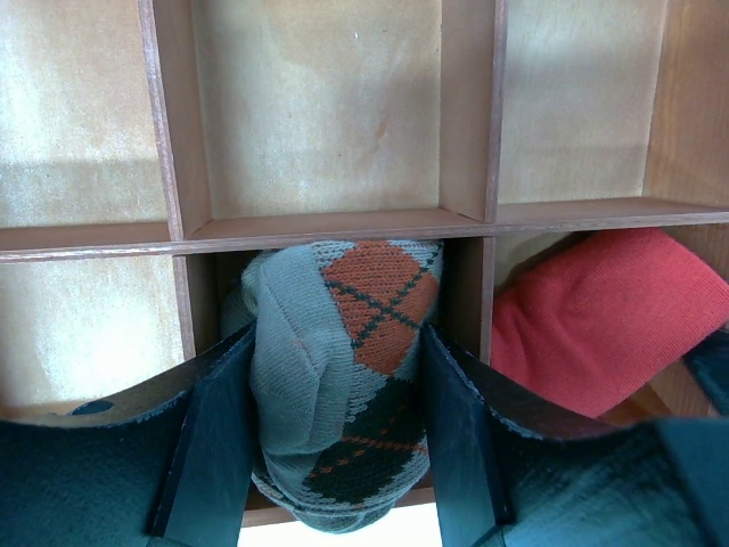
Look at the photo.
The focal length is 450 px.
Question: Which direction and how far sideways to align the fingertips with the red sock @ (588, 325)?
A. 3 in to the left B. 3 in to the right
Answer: B

